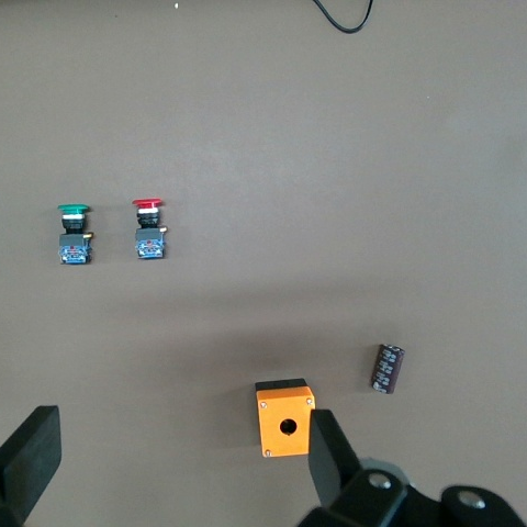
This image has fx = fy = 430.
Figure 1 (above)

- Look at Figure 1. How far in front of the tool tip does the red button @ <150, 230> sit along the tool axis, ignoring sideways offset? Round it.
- approximately 40 centimetres
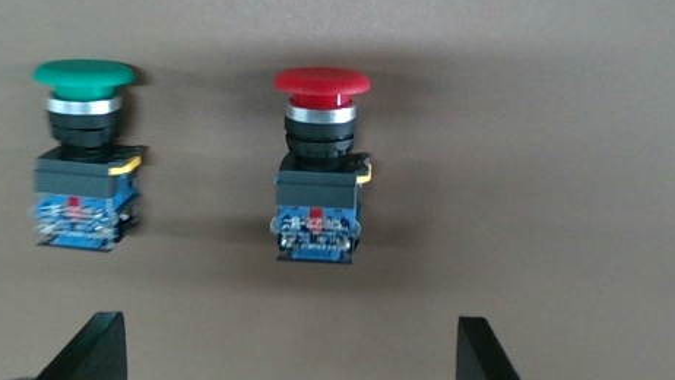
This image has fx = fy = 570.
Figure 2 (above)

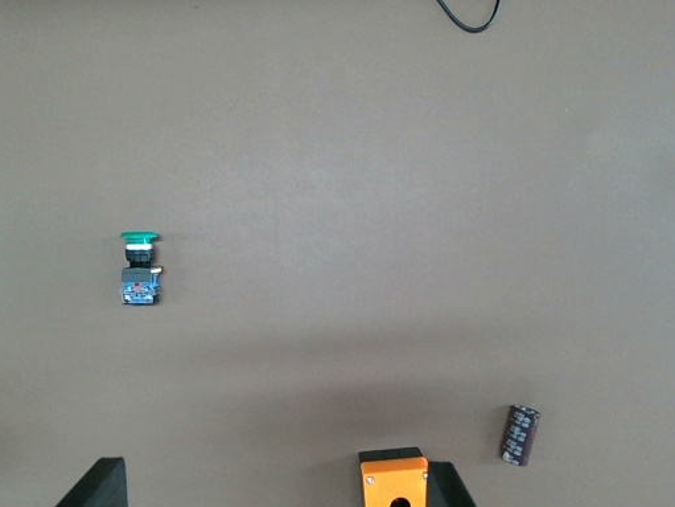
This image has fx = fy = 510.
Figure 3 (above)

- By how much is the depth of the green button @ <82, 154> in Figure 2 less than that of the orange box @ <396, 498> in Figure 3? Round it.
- 30 centimetres
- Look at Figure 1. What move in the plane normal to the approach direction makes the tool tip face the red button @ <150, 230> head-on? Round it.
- left by 7 centimetres and up by 6 centimetres
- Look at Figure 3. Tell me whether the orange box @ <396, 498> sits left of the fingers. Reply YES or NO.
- NO
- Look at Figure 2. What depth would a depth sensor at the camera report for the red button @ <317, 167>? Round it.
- approximately 23 centimetres
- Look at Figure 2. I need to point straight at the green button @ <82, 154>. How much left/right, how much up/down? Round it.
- left by 9 centimetres and up by 4 centimetres
